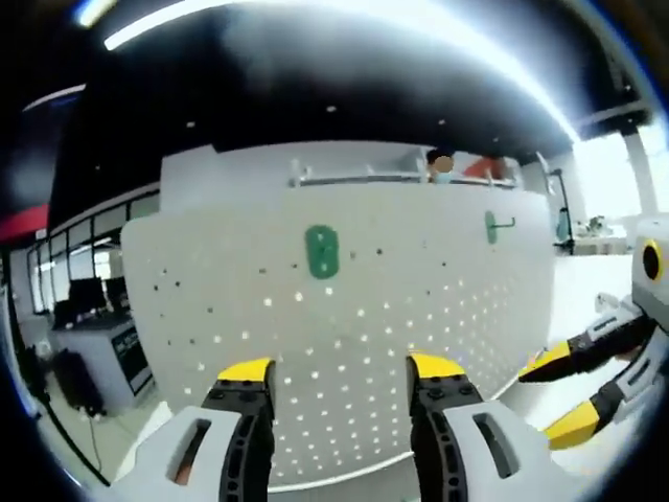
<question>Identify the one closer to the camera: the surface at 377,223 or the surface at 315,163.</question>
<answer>the surface at 377,223</answer>
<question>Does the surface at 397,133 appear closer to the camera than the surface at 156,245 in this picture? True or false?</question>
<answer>false</answer>
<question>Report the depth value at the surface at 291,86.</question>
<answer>~1.666 metres</answer>
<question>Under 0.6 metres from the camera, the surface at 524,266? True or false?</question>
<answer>true</answer>
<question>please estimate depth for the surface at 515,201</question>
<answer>~0.275 metres</answer>
